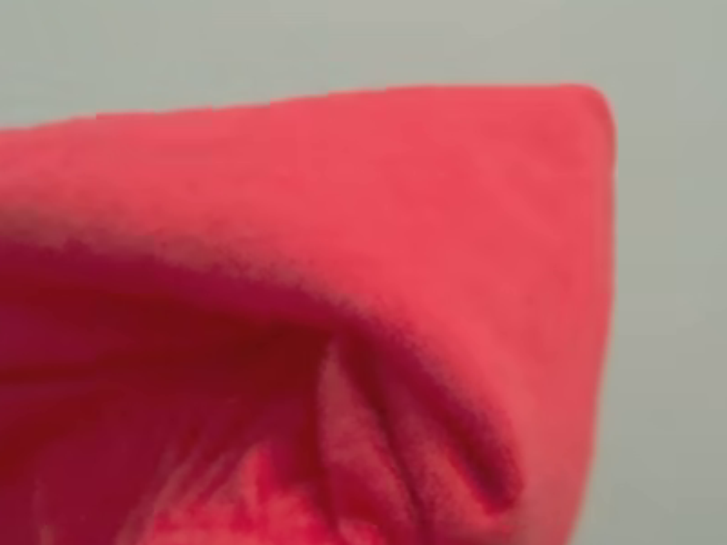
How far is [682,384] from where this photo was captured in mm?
620

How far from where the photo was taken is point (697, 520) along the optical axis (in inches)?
24.69

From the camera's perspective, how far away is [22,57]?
660mm

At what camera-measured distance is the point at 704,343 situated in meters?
0.61

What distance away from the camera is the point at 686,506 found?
62.8cm

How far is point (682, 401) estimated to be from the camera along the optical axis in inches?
24.47

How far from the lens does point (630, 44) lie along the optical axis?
59.6cm

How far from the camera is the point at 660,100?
599mm

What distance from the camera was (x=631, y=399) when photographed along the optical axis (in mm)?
625
